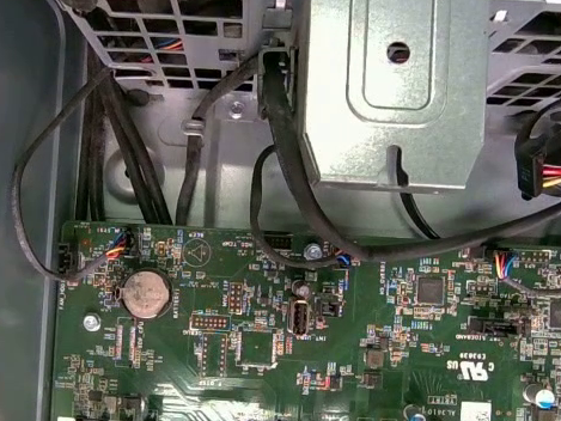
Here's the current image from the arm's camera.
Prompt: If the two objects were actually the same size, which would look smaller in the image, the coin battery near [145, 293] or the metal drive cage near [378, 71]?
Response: the coin battery

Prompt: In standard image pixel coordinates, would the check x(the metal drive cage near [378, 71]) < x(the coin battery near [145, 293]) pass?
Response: no

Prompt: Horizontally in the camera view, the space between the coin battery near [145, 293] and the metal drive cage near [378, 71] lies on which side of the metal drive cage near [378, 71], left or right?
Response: left

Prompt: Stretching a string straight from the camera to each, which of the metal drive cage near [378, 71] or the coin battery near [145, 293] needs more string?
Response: the coin battery

